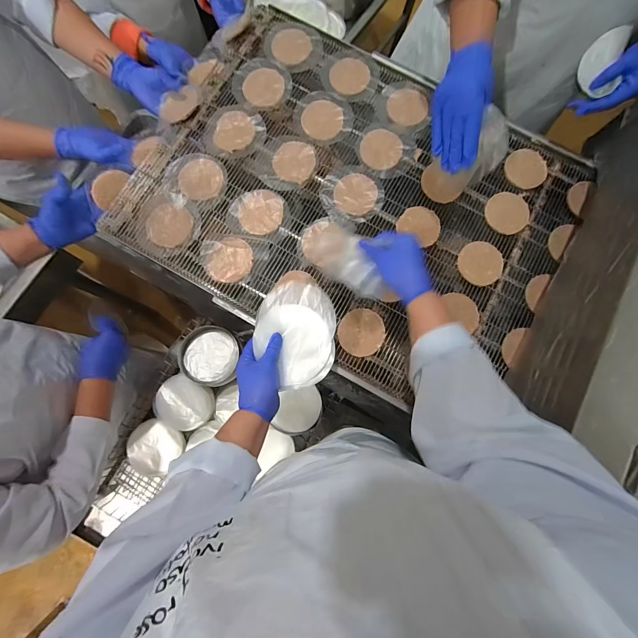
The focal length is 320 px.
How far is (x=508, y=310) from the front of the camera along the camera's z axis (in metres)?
0.599

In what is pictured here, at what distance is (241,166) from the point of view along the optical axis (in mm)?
629

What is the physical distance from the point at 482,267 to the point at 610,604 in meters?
0.538

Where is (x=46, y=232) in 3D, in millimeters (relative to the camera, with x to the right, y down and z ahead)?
(-514, -163, 601)

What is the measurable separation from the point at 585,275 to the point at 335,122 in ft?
1.722

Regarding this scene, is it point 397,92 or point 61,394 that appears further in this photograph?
point 397,92

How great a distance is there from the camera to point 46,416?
0.552 m

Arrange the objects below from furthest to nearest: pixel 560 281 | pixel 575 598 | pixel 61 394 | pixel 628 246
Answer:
pixel 61 394 > pixel 560 281 > pixel 628 246 > pixel 575 598

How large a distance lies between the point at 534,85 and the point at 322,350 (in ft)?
2.459

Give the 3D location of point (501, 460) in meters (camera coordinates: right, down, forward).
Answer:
(0.182, 0.141, 0.318)

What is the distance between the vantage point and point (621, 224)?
46.7 cm

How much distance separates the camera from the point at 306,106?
65.6cm

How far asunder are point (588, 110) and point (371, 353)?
58.8cm

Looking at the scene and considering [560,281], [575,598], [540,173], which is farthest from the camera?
[540,173]

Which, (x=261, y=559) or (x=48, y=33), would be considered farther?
(x=48, y=33)

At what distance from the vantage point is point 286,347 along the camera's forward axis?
50.2 centimetres

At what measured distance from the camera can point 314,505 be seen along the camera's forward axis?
0.754 feet

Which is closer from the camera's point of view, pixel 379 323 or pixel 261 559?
pixel 261 559

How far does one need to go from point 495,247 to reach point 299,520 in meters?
0.604

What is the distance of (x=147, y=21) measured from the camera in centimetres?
78.3

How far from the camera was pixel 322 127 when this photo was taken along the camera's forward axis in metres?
0.651

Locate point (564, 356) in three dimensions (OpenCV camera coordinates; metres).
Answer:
(0.336, 0.051, 0.438)

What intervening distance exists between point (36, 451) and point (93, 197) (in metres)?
0.465
